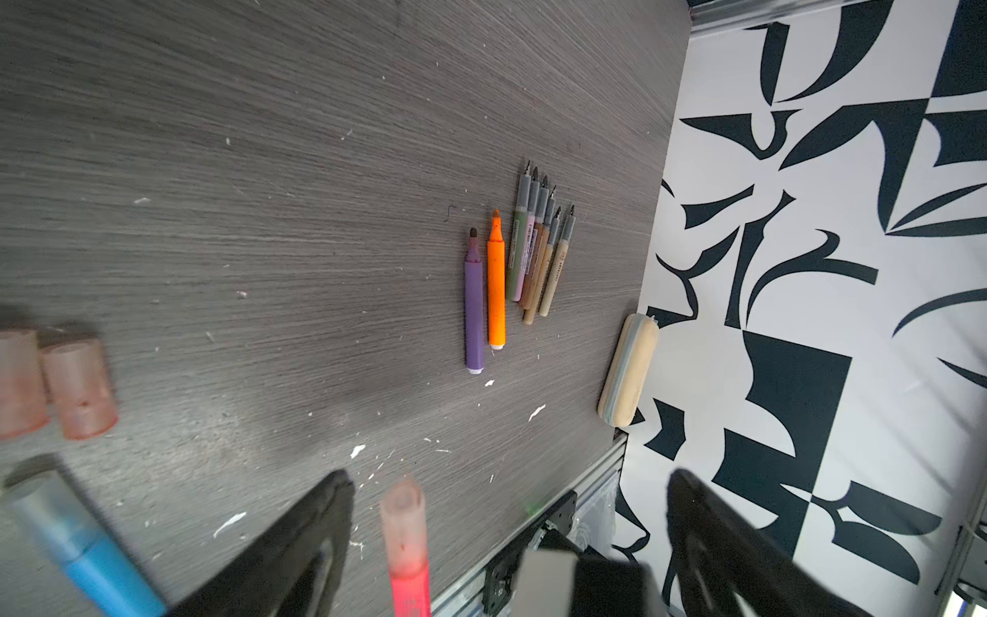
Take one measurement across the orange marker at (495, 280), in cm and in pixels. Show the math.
True size ≈ 12.2 cm
Opposite edges: (495, 210), (496, 349)
Size in pixels = √((496 - 495)² + (349 - 210)²) = 139 px
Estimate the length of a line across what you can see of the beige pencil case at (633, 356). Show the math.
True size ≈ 17.5 cm
Opposite edges: (611, 424), (646, 316)
Size in pixels = √((646 - 611)² + (424 - 316)²) = 114 px
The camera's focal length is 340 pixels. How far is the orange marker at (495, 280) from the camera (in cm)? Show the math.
Distance = focal length · true size / size in pixels = 340 · 12.2 / 139 = 29.8 cm
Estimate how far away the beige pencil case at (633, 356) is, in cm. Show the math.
Distance = focal length · true size / size in pixels = 340 · 17.5 / 114 = 52.2 cm
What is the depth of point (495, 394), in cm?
36.7
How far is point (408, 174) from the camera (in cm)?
24.2
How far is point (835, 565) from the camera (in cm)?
51.9
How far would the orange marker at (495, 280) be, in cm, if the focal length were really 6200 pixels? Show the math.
Distance = focal length · true size / size in pixels = 6200 · 12.2 / 139 = 544.2 cm
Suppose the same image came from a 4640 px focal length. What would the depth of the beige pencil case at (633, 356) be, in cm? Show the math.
Distance = focal length · true size / size in pixels = 4640 · 17.5 / 114 = 712.3 cm
